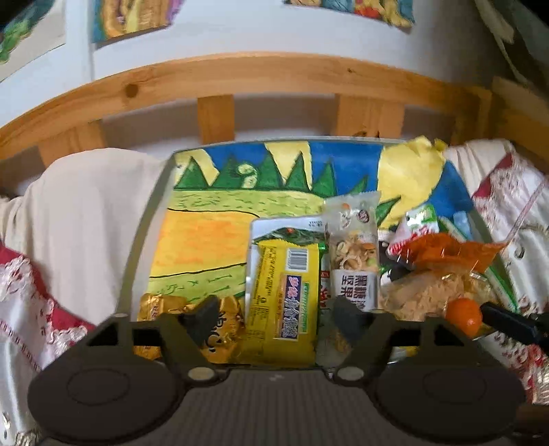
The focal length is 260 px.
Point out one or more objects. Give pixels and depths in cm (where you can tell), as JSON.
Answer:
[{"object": "clear nut-mix packet", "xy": [353, 254]}, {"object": "yellow snack packet", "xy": [280, 302], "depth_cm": 18.1}, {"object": "gold wrapper", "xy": [161, 308]}]

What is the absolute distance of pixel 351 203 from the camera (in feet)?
0.739

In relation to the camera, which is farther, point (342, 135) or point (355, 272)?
point (342, 135)

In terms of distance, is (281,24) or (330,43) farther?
(330,43)

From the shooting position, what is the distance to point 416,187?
0.907 feet

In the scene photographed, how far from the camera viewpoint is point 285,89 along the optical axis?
279 millimetres

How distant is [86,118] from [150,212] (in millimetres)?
175

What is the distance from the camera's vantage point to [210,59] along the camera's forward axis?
9.37 inches

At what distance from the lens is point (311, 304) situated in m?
0.180

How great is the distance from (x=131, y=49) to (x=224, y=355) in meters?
0.401

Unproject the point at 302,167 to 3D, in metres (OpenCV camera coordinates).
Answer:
(0.031, -0.085, 0.295)

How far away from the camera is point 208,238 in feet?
0.817

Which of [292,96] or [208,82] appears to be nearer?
[208,82]

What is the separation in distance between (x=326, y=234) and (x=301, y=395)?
18.0 centimetres

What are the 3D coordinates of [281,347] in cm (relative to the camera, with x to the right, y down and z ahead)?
(0.3, 7.3, 16.0)

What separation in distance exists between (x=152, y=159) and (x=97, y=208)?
3.89 inches

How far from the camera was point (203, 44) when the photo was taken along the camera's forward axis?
27.1 centimetres

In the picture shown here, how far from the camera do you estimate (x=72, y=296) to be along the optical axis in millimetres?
185
